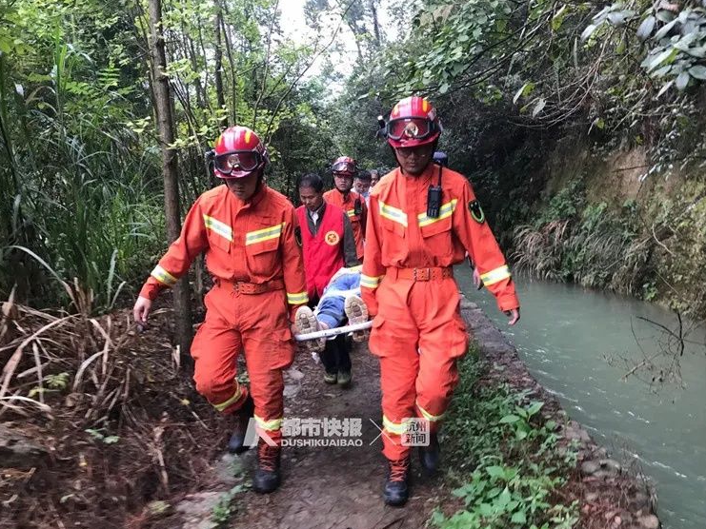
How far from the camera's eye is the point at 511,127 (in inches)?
532

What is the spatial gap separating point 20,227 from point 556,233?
9.29 meters

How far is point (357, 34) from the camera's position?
20.2 feet

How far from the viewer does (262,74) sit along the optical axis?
7136 mm

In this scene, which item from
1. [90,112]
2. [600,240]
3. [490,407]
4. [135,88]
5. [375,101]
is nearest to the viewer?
[490,407]

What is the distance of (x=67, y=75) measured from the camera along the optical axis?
3.81 meters

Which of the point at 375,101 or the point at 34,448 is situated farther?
the point at 375,101

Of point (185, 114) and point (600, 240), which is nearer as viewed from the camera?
point (185, 114)

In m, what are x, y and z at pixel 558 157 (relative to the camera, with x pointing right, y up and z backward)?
(4.56, 2.38, -12.52)

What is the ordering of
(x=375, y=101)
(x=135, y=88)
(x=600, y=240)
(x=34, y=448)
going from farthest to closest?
(x=375, y=101), (x=600, y=240), (x=135, y=88), (x=34, y=448)

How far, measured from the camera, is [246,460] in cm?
348

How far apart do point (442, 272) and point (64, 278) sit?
252 centimetres

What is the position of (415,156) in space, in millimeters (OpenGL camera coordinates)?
(338, 583, -3035)

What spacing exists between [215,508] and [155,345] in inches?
60.6

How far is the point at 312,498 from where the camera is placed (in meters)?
3.14

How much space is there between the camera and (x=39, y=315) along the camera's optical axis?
340 centimetres

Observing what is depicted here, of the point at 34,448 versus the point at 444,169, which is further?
the point at 444,169

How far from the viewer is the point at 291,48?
534cm

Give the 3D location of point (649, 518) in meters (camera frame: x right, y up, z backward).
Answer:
(1.39, -1.19, -2.65)

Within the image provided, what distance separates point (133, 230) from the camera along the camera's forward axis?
4718 millimetres

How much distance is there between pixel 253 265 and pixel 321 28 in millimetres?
3103

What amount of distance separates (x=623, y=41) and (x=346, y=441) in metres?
3.15

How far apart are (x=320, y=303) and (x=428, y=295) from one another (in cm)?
116
